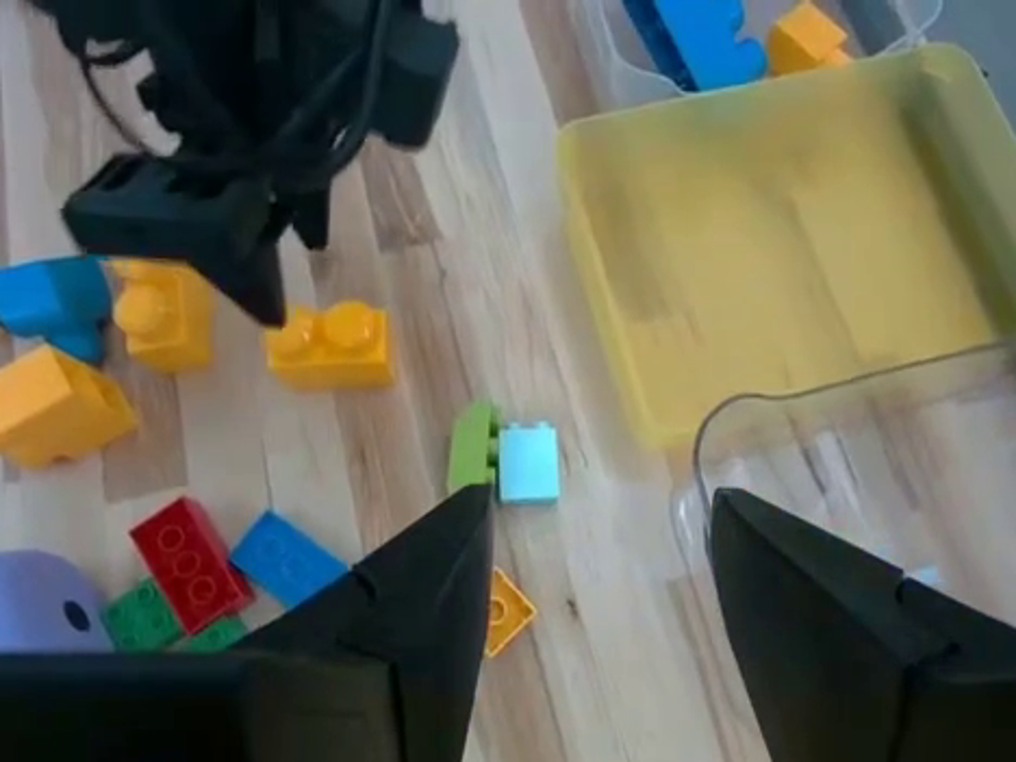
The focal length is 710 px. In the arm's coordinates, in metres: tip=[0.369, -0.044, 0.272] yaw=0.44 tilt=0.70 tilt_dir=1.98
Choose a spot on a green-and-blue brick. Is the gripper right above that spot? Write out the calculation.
Green-and-blue brick: at (504, 461)
Spot straight below the gripper: (547, 605)
Error right in the picture: about -0.023 m
Error up in the picture: about 0.073 m
Picture right, in the arm's axes = (cos(yaw), sin(yaw)) = (cos(0.44), sin(0.44)) = (0.905, 0.426)
Picture up, in the arm's axes = (-sin(yaw), cos(yaw)) = (-0.426, 0.905)
Move = error right * picture right + error up * picture up = -0.023 * (0.905, 0.426) + 0.073 * (-0.426, 0.905) = (-0.052, 0.056) m
Target = tip + move = (0.369, -0.044) + (-0.052, 0.056) = (0.317, 0.012) m
Length of the move = sqrt((-0.052)^2 + 0.056^2) = 0.076 m
Lined up (within 0.02 m)? 0.076 >= 0.02, so no
